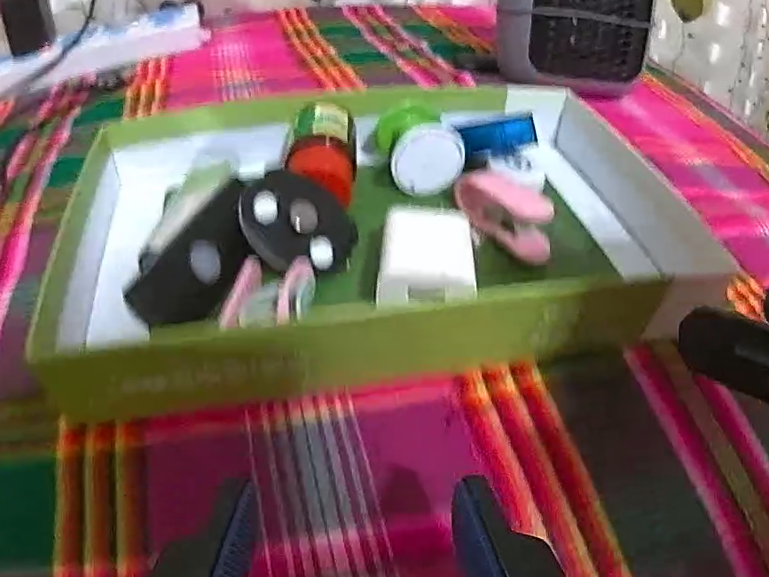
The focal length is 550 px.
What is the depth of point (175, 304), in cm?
16.7
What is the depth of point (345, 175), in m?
0.206
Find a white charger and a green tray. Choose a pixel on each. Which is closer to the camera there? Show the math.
White charger: at (427, 257), depth ≈ 17.9 cm
Green tray: at (352, 346), depth ≈ 15.2 cm
Depths: 15.2 < 17.9
Closer: green tray
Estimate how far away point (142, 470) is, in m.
0.151
